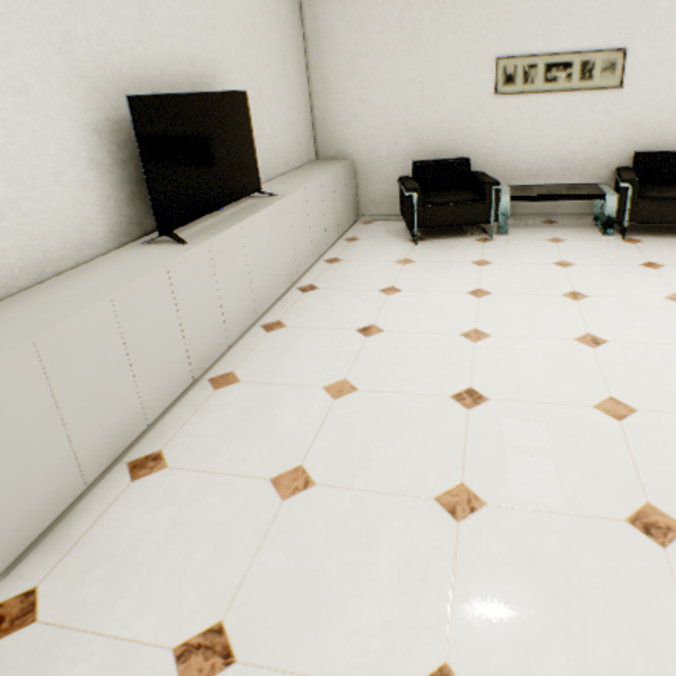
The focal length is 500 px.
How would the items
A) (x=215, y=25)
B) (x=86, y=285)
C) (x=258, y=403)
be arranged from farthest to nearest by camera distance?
(x=215, y=25) → (x=258, y=403) → (x=86, y=285)

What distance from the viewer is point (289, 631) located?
1.75 m

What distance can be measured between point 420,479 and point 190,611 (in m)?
1.01

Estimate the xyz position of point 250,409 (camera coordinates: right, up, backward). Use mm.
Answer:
(-474, -385, -2897)

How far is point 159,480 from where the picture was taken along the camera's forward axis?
2471 millimetres

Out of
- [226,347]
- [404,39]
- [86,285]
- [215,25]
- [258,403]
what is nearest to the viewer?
[86,285]

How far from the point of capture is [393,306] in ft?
12.9

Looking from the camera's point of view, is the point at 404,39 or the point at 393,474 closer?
the point at 393,474

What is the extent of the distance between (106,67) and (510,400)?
9.94ft

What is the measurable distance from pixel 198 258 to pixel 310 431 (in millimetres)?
1261

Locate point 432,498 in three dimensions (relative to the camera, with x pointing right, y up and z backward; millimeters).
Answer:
(412, -670, -2163)

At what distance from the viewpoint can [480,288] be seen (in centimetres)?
409

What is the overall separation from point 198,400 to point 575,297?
285 cm

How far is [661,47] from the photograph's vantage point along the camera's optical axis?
4625 mm

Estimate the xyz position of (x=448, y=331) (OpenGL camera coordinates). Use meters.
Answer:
(0.79, 0.05, -3.47)

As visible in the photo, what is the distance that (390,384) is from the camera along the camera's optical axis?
296cm

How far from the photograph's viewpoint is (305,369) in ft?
10.6

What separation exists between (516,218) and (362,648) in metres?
5.32

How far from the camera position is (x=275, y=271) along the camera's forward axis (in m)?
4.12

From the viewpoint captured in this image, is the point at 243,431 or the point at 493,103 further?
the point at 493,103

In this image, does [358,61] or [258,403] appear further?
[358,61]

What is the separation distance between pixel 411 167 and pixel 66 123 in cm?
415

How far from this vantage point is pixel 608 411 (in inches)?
99.1
